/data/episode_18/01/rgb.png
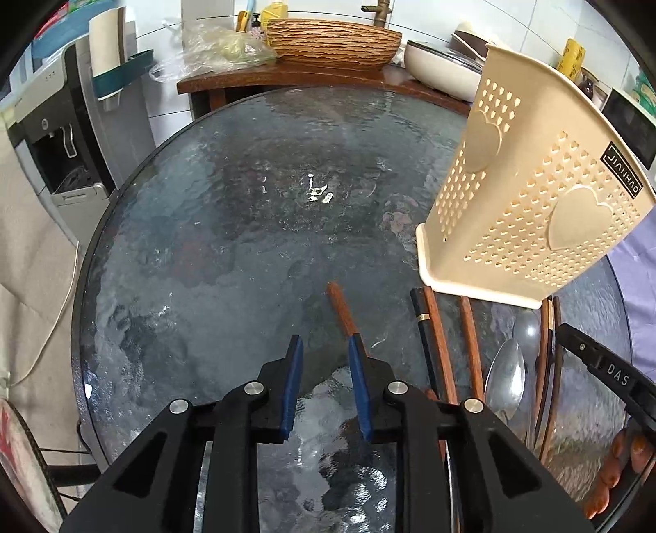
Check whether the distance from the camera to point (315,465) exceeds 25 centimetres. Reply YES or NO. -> NO.
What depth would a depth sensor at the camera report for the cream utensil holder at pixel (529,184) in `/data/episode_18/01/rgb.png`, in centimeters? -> 8.0 centimetres.
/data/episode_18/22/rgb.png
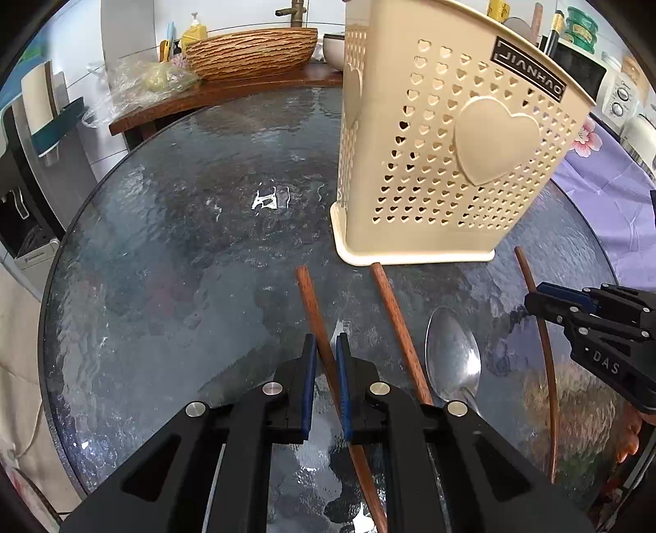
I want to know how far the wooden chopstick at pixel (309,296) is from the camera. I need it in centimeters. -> 14.8 centimetres.
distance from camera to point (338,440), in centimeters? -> 10.5 centimetres.
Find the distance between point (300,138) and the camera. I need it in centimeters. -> 26.9 centimetres.
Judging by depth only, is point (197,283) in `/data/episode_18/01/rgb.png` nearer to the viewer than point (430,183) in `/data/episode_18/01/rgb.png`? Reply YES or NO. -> YES.
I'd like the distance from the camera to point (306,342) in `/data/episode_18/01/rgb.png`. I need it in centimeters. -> 14.1 centimetres.
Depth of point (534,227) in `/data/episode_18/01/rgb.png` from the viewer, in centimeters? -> 9.9 centimetres.
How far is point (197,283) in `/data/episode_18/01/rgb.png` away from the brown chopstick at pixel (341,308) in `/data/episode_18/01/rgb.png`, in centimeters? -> 9.6 centimetres.
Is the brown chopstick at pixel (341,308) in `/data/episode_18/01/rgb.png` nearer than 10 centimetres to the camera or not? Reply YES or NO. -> NO.
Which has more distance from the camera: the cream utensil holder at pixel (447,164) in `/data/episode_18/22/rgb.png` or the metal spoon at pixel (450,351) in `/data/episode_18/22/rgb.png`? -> The metal spoon.
